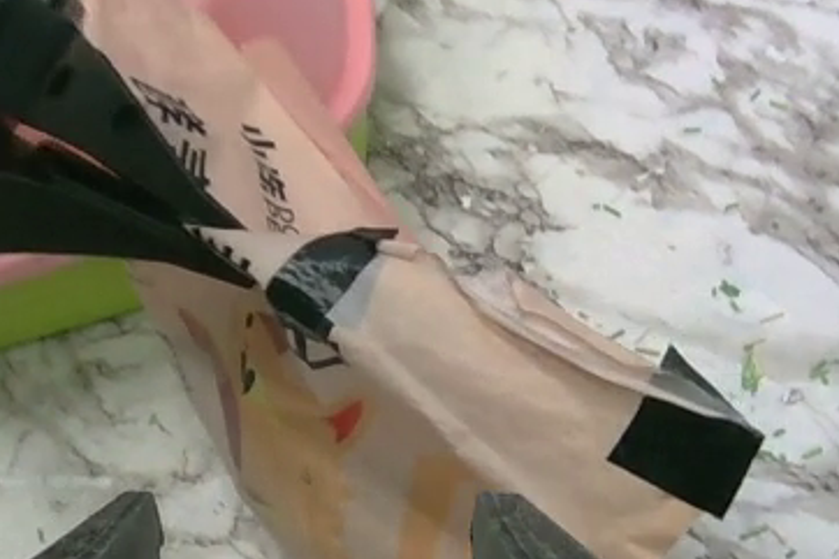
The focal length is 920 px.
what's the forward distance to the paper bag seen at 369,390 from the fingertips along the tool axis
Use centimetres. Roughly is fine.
Measured along the approach axis, the fingertips are short of the paper bag seen at 369,390 by 7 cm.
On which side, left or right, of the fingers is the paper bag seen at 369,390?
With the gripper as reference, the paper bag seen at 369,390 sits to the right.
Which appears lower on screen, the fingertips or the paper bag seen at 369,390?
In the image, the fingertips appear lower than the paper bag seen at 369,390.
